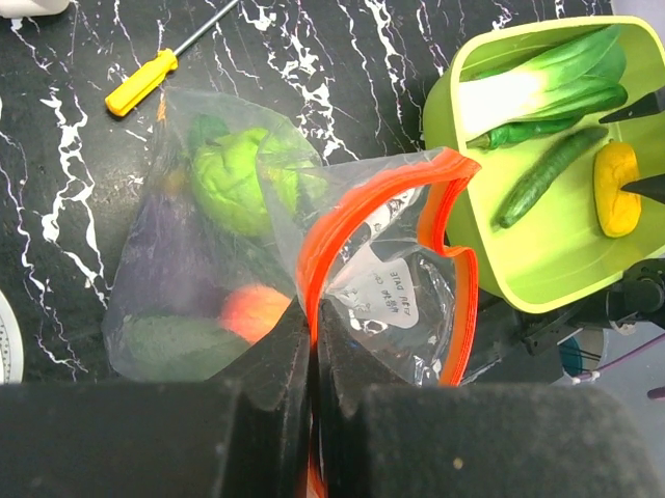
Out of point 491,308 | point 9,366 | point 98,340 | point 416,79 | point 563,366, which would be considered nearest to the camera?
point 9,366

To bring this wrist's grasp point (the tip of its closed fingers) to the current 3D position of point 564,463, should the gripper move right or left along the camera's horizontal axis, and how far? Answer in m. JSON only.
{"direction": "right", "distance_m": 0.022}

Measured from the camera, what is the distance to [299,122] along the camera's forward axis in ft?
1.387

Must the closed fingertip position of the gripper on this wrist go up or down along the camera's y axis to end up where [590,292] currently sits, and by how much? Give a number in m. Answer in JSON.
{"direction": "down", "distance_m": 0.027}

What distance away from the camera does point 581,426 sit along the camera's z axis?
3.2cm

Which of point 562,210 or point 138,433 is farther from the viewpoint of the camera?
point 562,210

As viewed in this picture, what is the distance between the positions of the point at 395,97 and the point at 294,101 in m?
0.115

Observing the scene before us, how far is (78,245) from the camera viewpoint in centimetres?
33.8

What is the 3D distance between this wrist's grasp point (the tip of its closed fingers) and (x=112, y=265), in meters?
0.259

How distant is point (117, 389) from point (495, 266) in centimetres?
42.3

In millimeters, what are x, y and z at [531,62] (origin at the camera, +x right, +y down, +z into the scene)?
(209, -196, 477)

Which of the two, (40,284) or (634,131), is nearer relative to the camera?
(40,284)

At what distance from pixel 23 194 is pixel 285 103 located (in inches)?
8.95

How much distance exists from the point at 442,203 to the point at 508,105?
1.236 feet

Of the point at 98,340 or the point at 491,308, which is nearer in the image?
the point at 98,340

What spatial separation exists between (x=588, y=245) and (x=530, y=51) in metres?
0.256

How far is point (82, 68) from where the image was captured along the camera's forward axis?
342 mm

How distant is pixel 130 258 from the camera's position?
1.113 ft

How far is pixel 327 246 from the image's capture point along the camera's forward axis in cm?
11.1

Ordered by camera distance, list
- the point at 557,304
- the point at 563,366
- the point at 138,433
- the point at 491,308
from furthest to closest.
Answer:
the point at 563,366
the point at 491,308
the point at 557,304
the point at 138,433

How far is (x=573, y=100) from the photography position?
488 mm

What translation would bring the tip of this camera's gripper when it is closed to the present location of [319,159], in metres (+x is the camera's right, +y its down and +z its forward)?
(-0.006, -0.104, 0.279)

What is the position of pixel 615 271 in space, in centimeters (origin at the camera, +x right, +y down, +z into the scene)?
(31.9, 2.5, 51.1)

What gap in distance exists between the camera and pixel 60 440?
0.030m

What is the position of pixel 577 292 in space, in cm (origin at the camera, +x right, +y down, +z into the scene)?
(25.3, 4.5, 47.0)

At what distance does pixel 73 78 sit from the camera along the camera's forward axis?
1.112 ft

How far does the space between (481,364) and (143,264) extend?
0.382 metres
